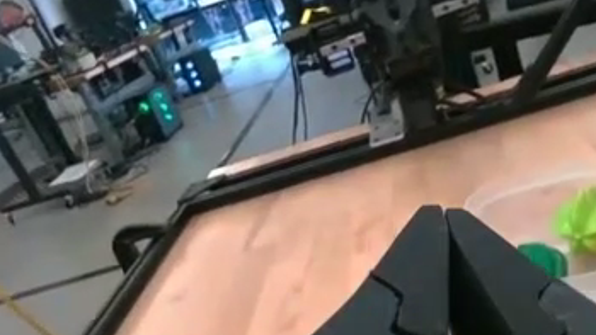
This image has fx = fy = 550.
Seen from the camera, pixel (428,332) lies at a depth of 6.0 centimetres.
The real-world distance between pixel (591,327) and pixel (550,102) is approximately 72.0 centimetres.
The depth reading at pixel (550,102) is 70.0 centimetres.
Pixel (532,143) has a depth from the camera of 62.7 centimetres.
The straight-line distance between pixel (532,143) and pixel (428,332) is 62.9 centimetres.
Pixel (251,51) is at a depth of 502.3 centimetres.
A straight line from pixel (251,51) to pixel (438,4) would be 457.2 centimetres long.
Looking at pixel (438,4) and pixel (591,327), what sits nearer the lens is pixel (591,327).
